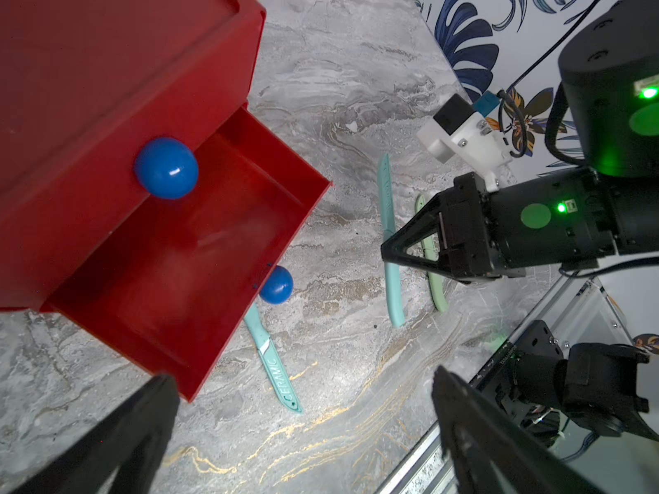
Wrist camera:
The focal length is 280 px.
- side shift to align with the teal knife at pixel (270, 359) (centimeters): left by 4
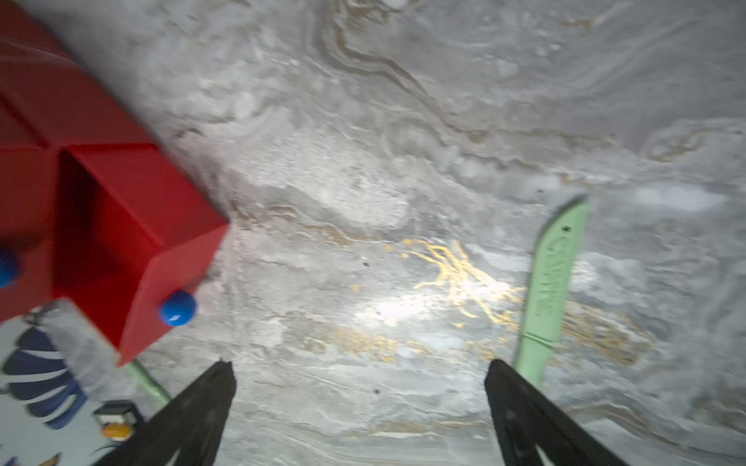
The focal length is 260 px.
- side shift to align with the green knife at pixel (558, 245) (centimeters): right by 11
